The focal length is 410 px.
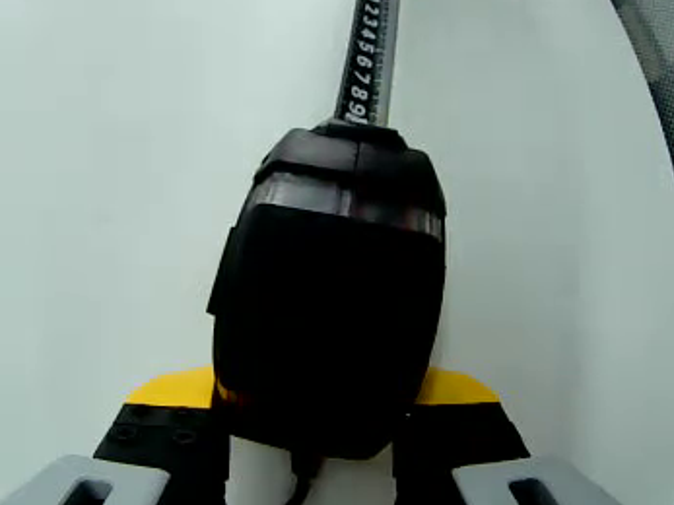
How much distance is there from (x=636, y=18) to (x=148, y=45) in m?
0.388

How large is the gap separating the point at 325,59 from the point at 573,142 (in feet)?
0.474

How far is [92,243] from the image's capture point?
0.161m

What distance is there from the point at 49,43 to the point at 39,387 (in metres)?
0.208

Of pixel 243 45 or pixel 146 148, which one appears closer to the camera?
pixel 146 148

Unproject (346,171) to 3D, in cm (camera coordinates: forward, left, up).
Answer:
(7.3, -0.2, 1.5)

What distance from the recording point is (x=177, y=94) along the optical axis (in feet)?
0.609

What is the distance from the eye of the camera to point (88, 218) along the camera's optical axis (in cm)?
16.4

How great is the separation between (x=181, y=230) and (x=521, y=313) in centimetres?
15.1

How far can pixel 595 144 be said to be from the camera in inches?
7.65

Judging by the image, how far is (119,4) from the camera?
0.669 feet

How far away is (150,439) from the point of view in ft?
0.248

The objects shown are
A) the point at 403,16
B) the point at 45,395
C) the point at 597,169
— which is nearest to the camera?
the point at 45,395

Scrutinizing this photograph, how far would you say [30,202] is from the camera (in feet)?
0.533

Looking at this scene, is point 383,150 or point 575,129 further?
point 575,129

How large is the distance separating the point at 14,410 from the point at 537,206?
0.864 ft

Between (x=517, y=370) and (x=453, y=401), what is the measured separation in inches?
3.23

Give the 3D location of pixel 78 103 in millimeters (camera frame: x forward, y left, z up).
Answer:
(180, 141, 75)

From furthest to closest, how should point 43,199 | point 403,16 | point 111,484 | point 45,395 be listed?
point 403,16, point 43,199, point 45,395, point 111,484

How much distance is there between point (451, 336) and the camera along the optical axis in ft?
0.532

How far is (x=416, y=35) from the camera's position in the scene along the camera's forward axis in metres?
0.207

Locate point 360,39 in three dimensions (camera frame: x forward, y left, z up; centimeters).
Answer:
(18.6, -1.2, 10.6)

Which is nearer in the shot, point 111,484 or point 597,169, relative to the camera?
point 111,484
